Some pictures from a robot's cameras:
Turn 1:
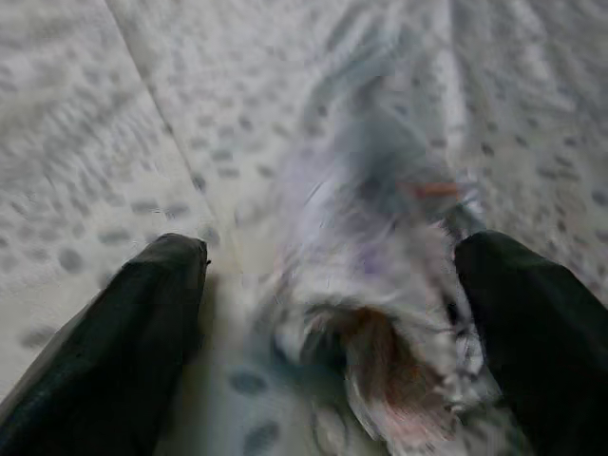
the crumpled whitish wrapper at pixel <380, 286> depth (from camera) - 3.4 in
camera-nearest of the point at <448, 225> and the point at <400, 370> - The point at <400, 370>
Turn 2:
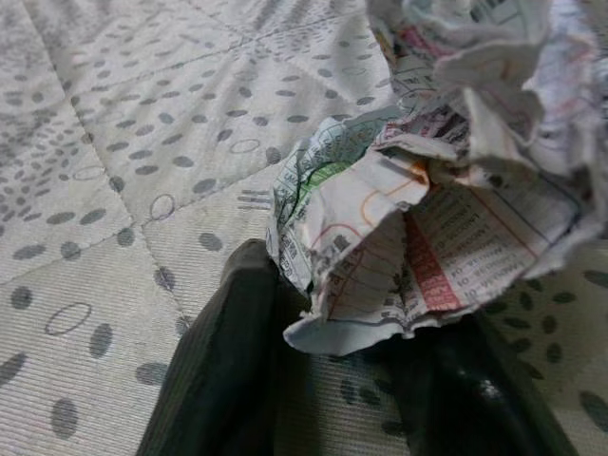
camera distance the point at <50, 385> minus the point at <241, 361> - 0.9 in
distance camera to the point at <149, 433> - 2.4 in
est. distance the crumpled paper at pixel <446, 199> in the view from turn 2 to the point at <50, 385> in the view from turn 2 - 3.7 in
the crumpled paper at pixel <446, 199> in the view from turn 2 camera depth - 2.7 in
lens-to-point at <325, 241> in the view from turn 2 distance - 2.4 in
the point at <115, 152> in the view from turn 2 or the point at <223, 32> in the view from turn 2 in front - The point at <115, 152> in the view from turn 2
